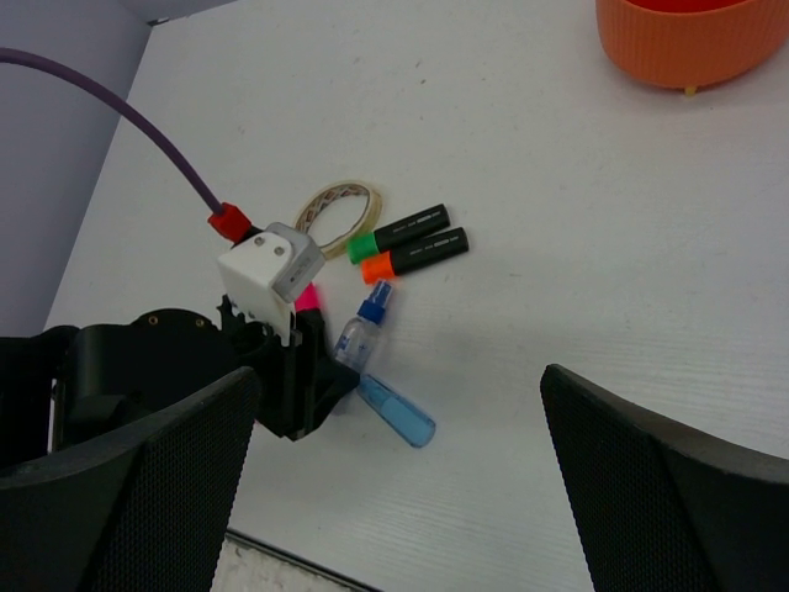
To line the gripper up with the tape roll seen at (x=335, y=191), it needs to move 7.3 cm to the left.
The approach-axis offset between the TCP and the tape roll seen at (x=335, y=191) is 34.5 cm.
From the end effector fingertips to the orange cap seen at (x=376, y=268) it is 31.7 cm.
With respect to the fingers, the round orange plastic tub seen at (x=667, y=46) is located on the right.
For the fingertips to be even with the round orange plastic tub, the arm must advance 26.9 cm.
